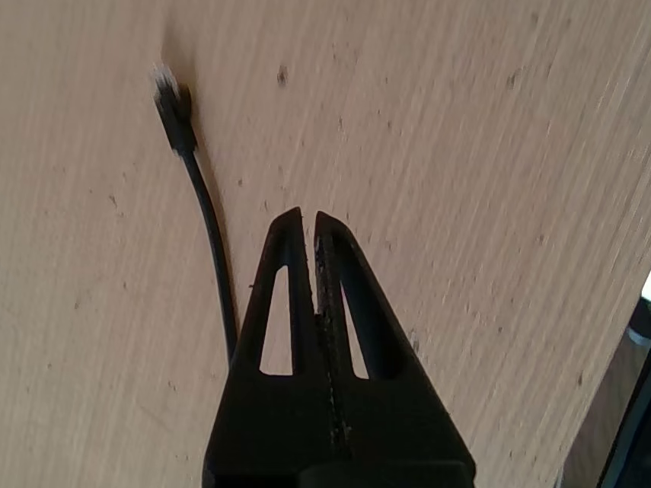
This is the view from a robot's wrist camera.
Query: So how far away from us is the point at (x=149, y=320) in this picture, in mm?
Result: 253 mm
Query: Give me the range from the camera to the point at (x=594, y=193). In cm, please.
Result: 19.7 cm
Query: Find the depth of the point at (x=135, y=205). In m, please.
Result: 0.251 m
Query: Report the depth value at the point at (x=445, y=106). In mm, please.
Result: 209 mm
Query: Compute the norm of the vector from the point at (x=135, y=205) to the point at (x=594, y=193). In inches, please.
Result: 8.1 in
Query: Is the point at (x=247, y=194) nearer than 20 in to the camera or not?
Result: yes
